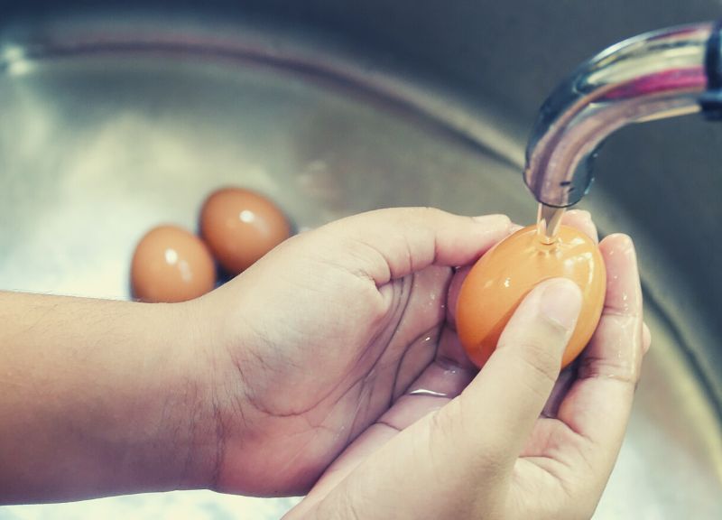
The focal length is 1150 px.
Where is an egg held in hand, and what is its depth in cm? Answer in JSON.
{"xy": [521, 278], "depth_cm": 32.3}
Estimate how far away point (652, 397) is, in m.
0.44
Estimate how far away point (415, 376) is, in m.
0.38
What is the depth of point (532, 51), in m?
0.47
